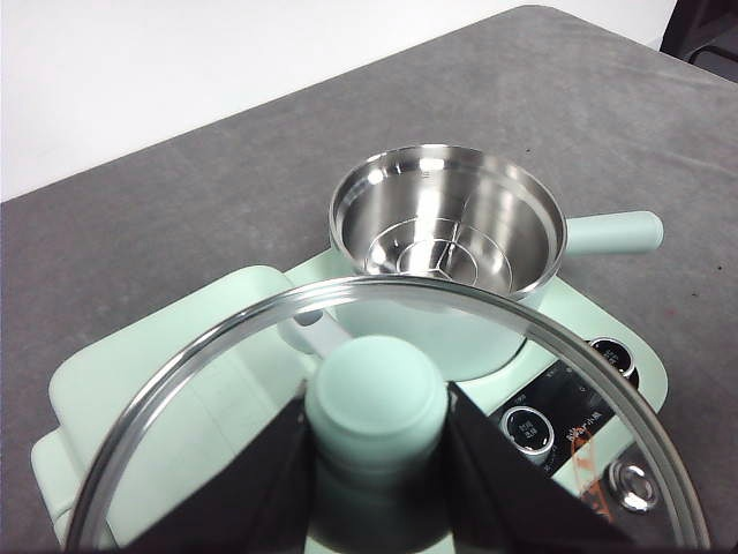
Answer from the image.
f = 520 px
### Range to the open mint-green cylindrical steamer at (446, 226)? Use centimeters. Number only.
41.6

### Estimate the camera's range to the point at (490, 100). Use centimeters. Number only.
71.0

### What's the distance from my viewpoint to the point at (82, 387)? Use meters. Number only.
0.321

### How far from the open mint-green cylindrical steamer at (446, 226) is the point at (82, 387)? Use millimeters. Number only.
275

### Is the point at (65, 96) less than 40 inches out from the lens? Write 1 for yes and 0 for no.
1

